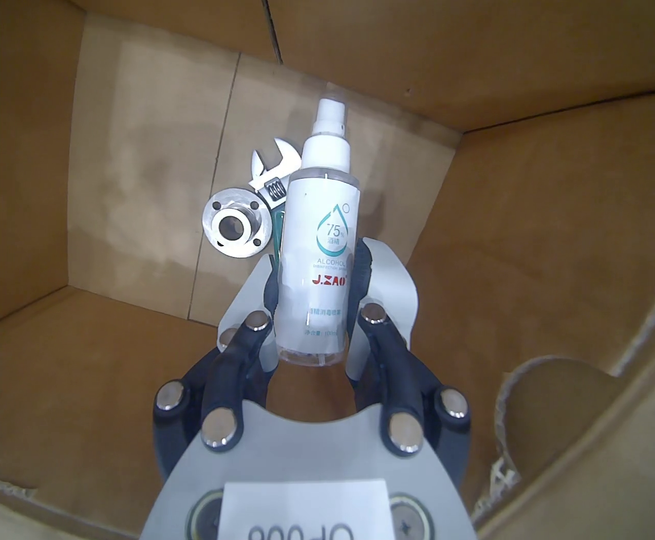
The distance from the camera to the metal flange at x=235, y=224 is 20 cm.
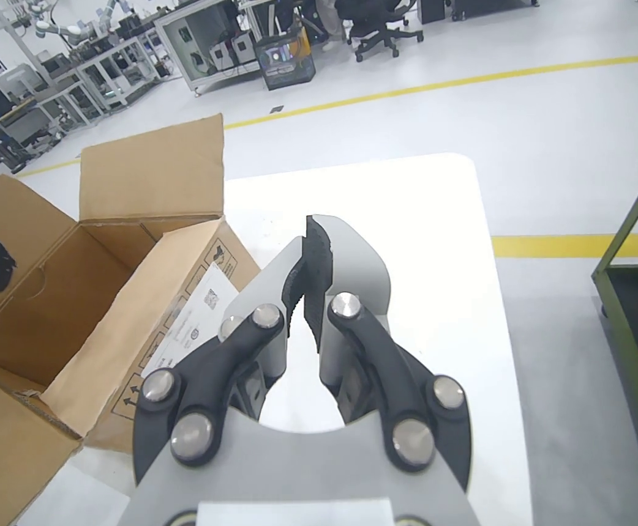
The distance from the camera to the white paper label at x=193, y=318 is 30 cm.
